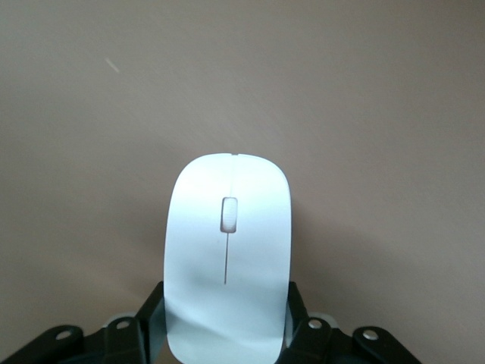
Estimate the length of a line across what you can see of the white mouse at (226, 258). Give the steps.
Real size ≈ 5.8 cm
Endpoints: (164, 258), (289, 258)
Apparent size = 289 − 164 = 125 px
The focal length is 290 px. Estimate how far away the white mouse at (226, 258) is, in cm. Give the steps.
Depth = focal length × real size / apparent size = 290 × 5.8 / 125 = 13.5 cm
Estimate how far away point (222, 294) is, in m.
0.13
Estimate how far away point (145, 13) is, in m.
0.21
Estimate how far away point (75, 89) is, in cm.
21.6
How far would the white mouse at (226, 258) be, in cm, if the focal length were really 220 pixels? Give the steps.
Depth = focal length × real size / apparent size = 220 × 5.8 / 125 = 10.2 cm
